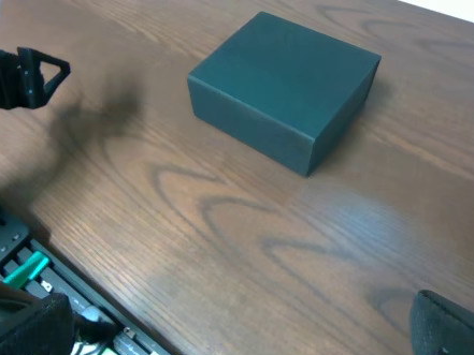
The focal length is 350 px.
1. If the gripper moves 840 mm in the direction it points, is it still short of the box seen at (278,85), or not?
no
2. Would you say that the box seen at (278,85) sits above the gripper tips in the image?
Yes.
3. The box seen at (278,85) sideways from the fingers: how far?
Best guess: 5 cm right.
